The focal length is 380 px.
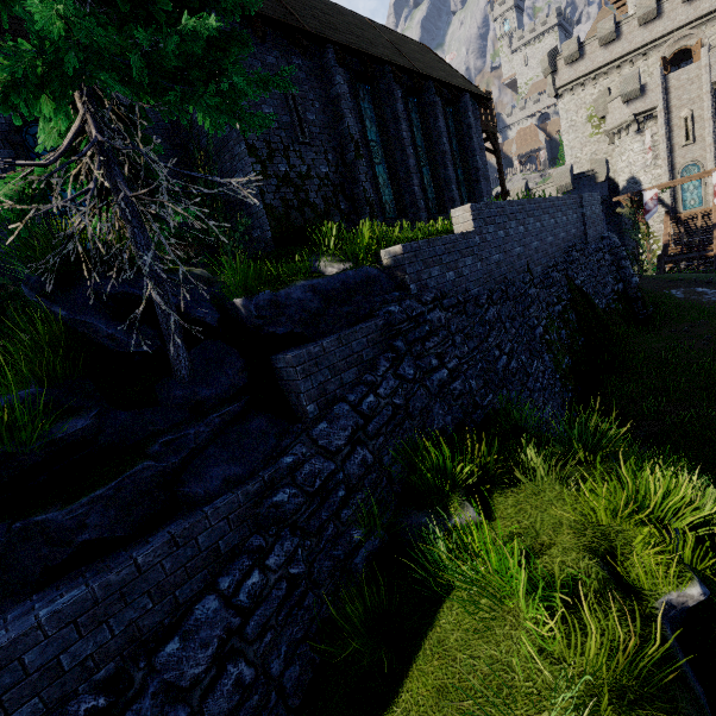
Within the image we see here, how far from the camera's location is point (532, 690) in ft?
9.57

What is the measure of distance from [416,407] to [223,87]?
486 centimetres

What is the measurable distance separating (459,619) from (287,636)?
6.49ft

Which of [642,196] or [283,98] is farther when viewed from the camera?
[642,196]

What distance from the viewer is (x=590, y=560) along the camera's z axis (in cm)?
360

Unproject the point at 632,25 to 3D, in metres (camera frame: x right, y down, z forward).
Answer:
(24.78, -29.99, 34.76)

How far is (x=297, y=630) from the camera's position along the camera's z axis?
4.39 m

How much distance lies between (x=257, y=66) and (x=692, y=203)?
132ft

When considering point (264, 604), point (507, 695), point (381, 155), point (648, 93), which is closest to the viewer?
point (507, 695)

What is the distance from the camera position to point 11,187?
3.85 m

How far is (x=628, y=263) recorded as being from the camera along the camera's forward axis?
18339 mm

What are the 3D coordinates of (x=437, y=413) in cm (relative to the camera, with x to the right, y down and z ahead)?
(138, 98, 663)

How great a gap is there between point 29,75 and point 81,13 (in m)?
0.97

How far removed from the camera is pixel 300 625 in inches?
174

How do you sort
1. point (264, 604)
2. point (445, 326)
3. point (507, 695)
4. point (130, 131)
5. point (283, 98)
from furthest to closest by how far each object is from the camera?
point (283, 98)
point (445, 326)
point (130, 131)
point (264, 604)
point (507, 695)

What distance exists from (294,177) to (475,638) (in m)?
11.2

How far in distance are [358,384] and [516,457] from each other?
105 inches

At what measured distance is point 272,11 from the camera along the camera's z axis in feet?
34.5

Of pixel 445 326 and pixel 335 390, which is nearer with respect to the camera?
pixel 335 390

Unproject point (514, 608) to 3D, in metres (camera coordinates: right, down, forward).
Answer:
(1.47, 2.36, 3.54)

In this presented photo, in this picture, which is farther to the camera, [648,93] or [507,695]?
[648,93]

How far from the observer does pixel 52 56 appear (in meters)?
3.34

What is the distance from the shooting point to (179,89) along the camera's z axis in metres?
3.97
